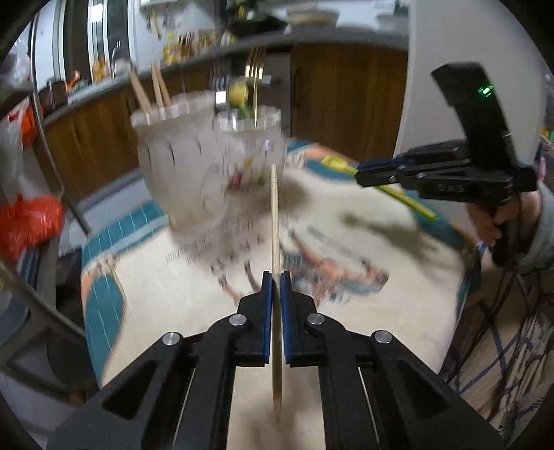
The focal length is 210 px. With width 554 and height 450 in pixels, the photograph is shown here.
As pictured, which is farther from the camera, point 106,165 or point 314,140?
point 106,165

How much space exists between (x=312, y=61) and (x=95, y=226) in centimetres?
145.3

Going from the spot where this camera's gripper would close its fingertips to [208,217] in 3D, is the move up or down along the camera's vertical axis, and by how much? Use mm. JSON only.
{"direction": "up", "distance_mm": 45}

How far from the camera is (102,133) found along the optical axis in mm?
964

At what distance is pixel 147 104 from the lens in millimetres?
164

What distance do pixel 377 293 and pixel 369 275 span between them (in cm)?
1.9

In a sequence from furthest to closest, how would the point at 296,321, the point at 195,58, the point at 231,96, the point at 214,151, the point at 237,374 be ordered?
the point at 195,58 > the point at 231,96 > the point at 214,151 > the point at 237,374 > the point at 296,321

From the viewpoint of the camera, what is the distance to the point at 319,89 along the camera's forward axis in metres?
0.562

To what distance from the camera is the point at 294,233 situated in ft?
0.728

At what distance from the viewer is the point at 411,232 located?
0.216 m

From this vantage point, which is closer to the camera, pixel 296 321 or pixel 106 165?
pixel 296 321

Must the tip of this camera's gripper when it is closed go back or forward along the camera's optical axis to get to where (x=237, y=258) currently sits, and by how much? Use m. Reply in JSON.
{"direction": "forward", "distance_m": 0.068}

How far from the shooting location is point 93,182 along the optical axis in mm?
1075

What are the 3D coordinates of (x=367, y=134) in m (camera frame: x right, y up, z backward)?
(0.269, 0.268, -0.532)

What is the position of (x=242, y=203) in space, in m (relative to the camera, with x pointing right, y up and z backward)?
(-0.040, 0.029, -0.261)

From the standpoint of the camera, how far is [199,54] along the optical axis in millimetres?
846

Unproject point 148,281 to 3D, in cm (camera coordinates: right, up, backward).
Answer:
(-12.2, -5.2, -17.6)

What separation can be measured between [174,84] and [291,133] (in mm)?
1085

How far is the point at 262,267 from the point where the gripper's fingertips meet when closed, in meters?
0.061

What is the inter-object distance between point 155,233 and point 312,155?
0.904ft

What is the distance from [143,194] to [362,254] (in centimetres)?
142.6

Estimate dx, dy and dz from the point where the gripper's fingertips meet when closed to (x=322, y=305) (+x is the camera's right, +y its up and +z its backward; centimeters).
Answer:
(3.9, -2.7, -2.8)

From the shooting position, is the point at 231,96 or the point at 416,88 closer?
the point at 231,96

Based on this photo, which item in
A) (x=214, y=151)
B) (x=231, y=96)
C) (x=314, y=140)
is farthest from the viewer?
(x=314, y=140)

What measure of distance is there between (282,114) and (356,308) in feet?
2.513

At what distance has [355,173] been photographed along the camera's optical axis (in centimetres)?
19.4

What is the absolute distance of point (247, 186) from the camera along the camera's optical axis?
0.788ft
